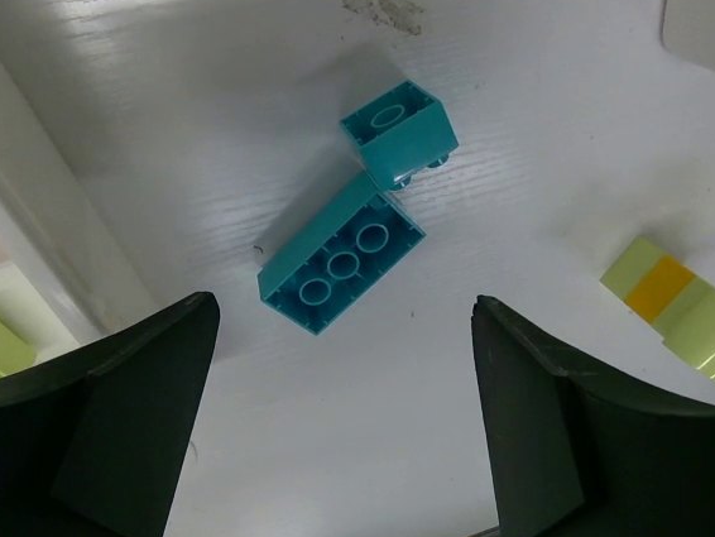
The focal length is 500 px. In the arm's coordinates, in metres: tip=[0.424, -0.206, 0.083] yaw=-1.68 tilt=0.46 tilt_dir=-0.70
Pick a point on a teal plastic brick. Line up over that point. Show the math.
Teal plastic brick: at (360, 235)
Where the gripper would land: (299, 215)
Gap right in the image ≈ 0.022 m
Gap up in the image ≈ -0.004 m
Image right, in the arm's axes = (cos(yaw), sin(yaw)) = (cos(-1.68), sin(-1.68)) = (-0.109, -0.994)
Image up, in the arm's axes = (-sin(yaw), cos(yaw)) = (0.994, -0.109)
Move = gap right × image right + gap up × image up = 0.022 × (-0.109, -0.994) + (-0.004) × (0.994, -0.109) = (-0.006, -0.021) m
Target = tip + move = (0.424, -0.206) + (-0.006, -0.021) = (0.418, -0.227) m
Length of the move = √((-0.006)² + (-0.021)²) = 0.022 m
Lined up before moving (within 0.02 m)? 0.022 ≥ 0.02, so no
